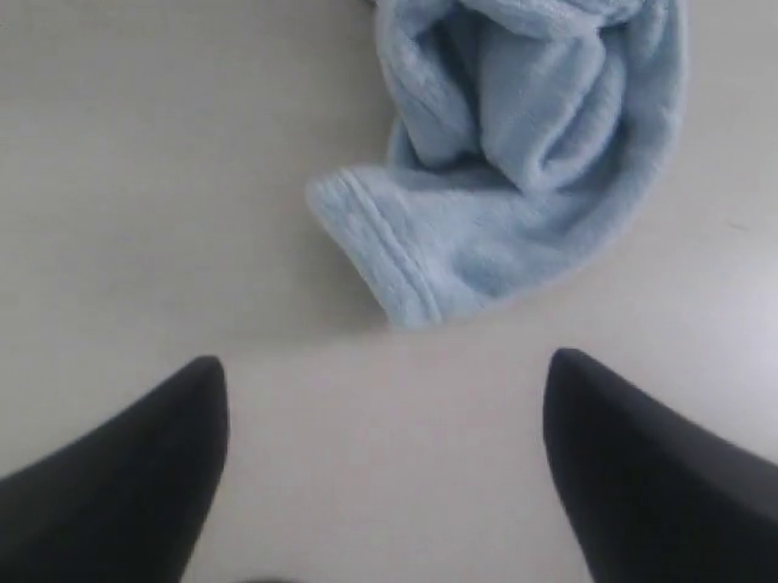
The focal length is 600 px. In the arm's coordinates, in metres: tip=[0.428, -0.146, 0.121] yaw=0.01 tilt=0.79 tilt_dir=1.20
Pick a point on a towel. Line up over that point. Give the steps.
Towel: at (541, 106)
Going straight down, the gripper lands at: (271, 456)
Offset right in the picture ≈ 0.099 m
Offset up in the picture ≈ 0.149 m
Picture right, in the arm's axes = (cos(yaw), sin(yaw)) = (cos(0.01), sin(0.01)) = (1.000, 0.010)
Picture up, in the arm's axes = (-sin(yaw), cos(yaw)) = (-0.010, 1.000)
Move = offset right · picture right + offset up · picture up = 0.099 · (1.000, 0.010) + 0.149 · (-0.010, 1.000) = (0.098, 0.150) m
New position = tip + move = (0.428, -0.146) + (0.098, 0.150) = (0.526, 0.004) m
Length of the move = √(0.098² + 0.150²) = 0.179 m
Lined up to begin with (within 0.02 m)? 0.179 ≥ 0.02, so no
